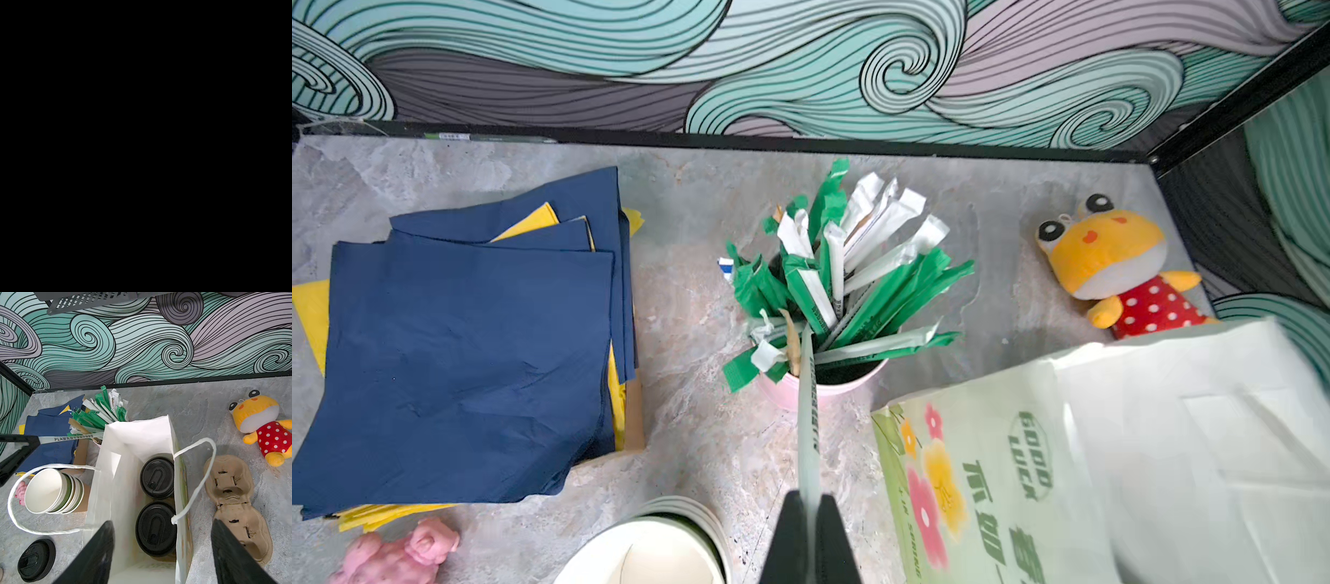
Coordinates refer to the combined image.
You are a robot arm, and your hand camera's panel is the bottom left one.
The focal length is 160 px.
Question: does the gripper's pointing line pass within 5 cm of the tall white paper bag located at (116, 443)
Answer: no

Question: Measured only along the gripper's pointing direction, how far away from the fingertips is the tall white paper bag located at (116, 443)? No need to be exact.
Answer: Around 8 in to go.

